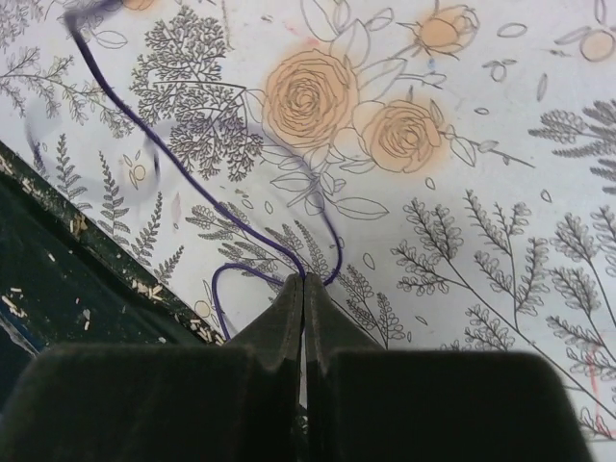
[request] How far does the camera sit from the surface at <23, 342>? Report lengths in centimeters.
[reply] 22.1 centimeters, roughly.
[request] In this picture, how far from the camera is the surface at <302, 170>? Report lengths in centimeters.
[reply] About 15.4 centimeters from the camera.
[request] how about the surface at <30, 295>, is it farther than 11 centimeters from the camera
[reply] yes
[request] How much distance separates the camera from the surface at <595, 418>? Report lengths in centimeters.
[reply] Somewhere near 12.4 centimeters.
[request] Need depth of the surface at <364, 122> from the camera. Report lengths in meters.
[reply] I'd estimate 0.144 meters.
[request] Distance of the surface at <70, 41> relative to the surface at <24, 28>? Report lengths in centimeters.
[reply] I'd say 3.6 centimeters.
